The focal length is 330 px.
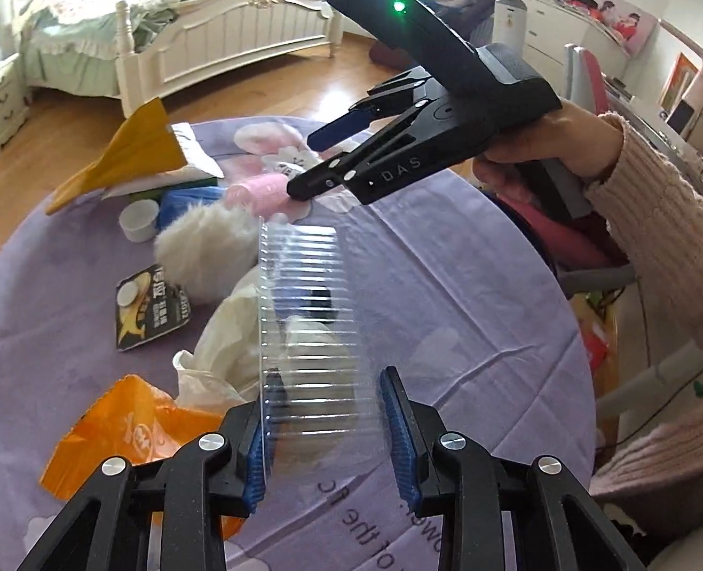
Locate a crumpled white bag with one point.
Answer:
[230, 341]

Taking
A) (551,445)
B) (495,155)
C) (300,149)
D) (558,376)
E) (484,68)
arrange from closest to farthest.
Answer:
(484,68)
(495,155)
(551,445)
(558,376)
(300,149)

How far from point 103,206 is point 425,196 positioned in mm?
313

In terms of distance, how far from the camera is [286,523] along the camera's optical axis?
0.473 feet

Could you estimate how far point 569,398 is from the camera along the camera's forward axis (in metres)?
0.22

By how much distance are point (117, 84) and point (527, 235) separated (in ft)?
5.21

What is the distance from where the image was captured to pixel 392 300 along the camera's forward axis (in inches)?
9.59

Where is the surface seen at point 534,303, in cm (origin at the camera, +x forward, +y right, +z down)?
(26.9, 16.8, 1.4)

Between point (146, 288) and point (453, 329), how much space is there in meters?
0.23

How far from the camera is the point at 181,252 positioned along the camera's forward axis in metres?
0.18

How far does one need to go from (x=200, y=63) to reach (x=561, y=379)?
1842 mm

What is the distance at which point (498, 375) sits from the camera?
222mm

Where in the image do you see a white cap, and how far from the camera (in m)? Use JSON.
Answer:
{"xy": [140, 219], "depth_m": 0.224}

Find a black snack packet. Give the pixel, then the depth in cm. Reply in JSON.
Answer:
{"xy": [150, 309], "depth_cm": 18.9}

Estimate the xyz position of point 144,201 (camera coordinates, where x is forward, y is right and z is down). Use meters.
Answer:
(0.233, -0.173, -0.073)

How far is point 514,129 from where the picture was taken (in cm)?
14.8

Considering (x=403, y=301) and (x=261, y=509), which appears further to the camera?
(x=403, y=301)

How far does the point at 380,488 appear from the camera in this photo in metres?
0.17

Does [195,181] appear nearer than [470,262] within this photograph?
Yes

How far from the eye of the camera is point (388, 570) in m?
0.14

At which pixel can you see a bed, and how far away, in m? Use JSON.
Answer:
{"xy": [220, 47], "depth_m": 1.304}

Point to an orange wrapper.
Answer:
(124,437)

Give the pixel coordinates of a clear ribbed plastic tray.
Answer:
[310,319]
